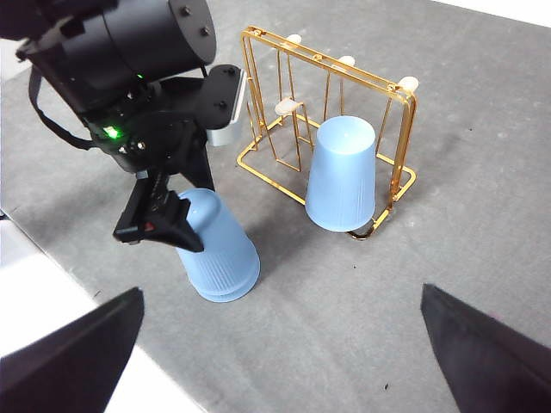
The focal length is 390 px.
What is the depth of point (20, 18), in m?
0.21
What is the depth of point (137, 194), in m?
0.29
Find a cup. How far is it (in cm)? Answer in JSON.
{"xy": [341, 181], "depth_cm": 37.7}
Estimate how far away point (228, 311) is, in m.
0.44
